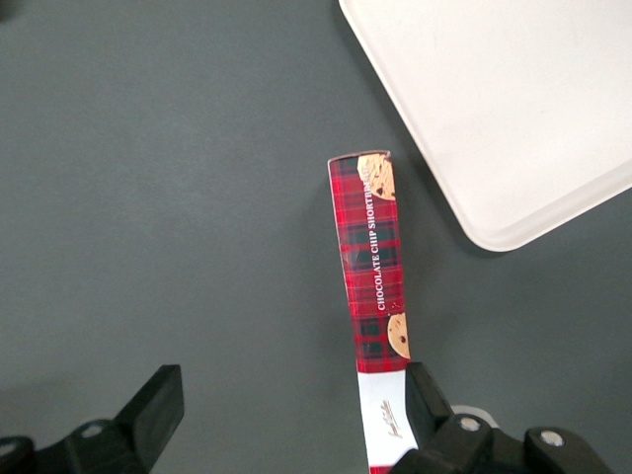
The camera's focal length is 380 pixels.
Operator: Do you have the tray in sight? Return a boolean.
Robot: True
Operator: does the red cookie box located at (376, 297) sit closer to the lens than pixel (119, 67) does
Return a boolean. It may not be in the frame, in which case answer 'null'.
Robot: True
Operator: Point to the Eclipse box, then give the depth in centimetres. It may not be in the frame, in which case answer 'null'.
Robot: null
